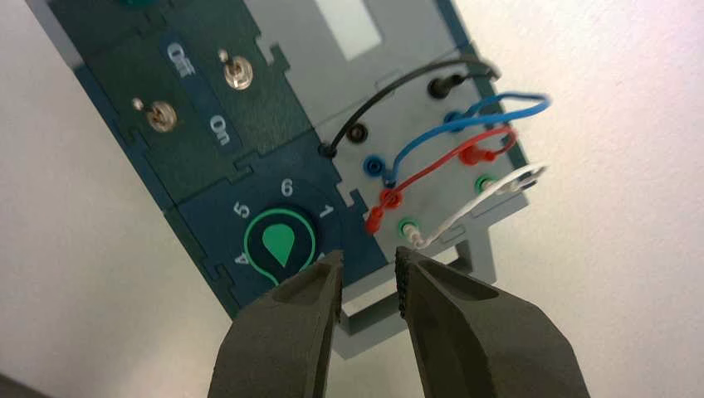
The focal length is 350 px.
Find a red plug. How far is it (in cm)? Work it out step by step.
Location: (475, 155)
Edges: (459, 158), (491, 151)
Apparent size = √((491 - 459)² + (158 - 151)²) = 33 px
Real size ≈ 2.1 cm
Depth = focal length · real size / apparent size = 350 · 2.1 / 33 = 22.3 cm
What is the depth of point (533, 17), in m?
0.29
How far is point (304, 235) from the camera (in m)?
0.21
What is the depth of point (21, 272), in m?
0.31
